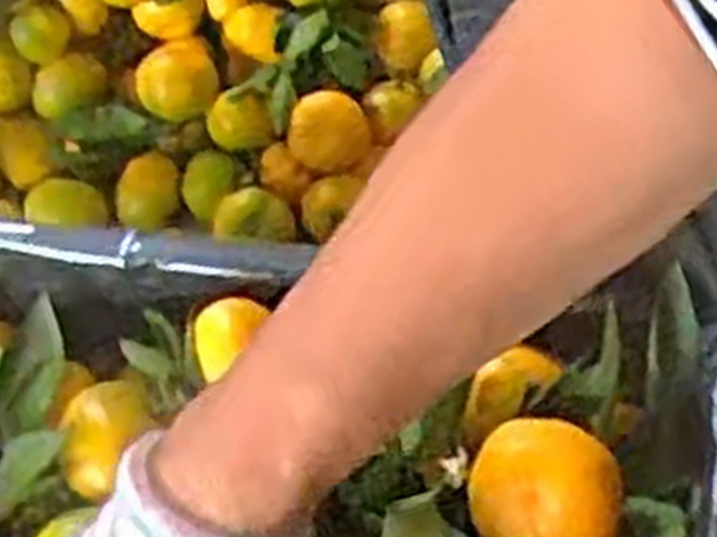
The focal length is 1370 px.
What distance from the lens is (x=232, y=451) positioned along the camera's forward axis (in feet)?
1.170

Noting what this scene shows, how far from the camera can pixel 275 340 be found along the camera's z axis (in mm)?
369

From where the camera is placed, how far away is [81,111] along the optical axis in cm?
94.0

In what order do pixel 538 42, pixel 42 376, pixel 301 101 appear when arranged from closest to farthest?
pixel 538 42
pixel 42 376
pixel 301 101

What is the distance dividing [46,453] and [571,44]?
25.7cm

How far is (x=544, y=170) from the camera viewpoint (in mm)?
346

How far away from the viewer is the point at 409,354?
355 mm

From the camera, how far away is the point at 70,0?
937 mm

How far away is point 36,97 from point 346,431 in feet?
2.251

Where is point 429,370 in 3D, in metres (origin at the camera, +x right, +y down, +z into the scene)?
(0.018, 0.026, 0.357)

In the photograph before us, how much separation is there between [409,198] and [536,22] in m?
0.055

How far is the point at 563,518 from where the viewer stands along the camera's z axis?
0.462 meters

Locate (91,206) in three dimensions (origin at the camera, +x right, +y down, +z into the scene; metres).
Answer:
(-0.184, -0.043, 0.947)

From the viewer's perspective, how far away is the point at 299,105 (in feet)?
2.911

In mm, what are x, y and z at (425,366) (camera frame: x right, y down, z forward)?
(17, 25, 356)

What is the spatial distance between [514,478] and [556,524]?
2.1 cm

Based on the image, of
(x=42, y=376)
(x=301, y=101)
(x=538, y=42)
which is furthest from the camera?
(x=301, y=101)

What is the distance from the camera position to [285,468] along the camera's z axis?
349mm

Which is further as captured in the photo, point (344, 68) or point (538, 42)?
point (344, 68)

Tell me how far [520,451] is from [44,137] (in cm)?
56.5

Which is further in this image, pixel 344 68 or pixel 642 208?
pixel 344 68

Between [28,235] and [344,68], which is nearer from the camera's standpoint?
[28,235]
